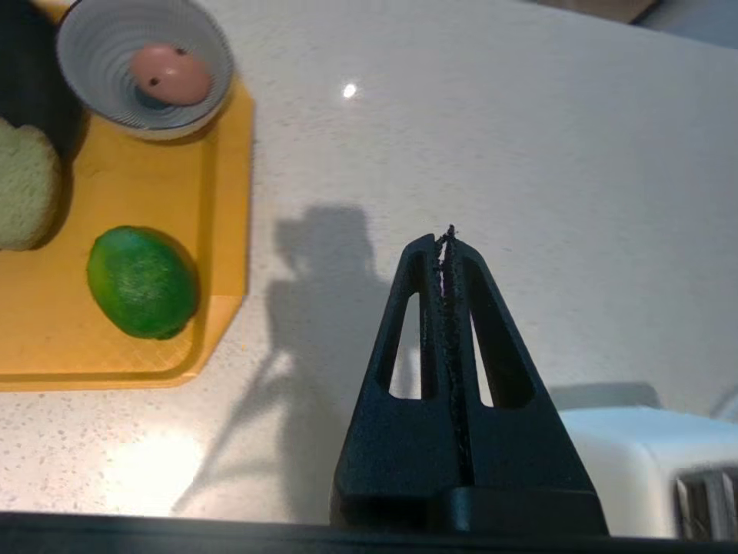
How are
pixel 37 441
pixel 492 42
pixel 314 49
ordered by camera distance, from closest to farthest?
pixel 37 441, pixel 314 49, pixel 492 42

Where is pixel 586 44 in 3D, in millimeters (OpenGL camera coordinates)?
(266, 284, -587)

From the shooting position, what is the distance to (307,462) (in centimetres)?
40.7

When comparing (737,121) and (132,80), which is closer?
(132,80)

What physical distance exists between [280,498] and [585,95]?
1.766 feet

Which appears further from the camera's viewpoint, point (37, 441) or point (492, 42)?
point (492, 42)

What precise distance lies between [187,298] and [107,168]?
0.136 m

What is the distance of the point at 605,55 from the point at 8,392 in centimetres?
69.5

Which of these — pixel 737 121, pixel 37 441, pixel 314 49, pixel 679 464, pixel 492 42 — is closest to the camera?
pixel 679 464

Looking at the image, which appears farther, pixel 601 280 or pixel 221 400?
pixel 601 280

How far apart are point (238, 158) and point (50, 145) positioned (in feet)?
0.439

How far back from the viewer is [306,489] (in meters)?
0.402

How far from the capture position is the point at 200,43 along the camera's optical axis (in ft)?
1.297

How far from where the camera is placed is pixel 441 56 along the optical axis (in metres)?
0.525

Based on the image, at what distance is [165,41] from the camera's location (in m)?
0.397

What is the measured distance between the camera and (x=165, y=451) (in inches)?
15.01

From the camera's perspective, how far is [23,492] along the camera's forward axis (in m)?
0.353

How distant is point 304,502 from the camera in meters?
0.400

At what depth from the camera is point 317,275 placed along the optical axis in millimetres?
440

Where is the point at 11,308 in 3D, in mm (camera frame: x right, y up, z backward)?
(-261, -23, -371)

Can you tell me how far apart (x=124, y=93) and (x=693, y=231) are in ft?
2.034

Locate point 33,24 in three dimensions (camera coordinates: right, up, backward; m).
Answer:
(-0.257, 0.194, -0.389)

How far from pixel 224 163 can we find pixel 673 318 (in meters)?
0.501
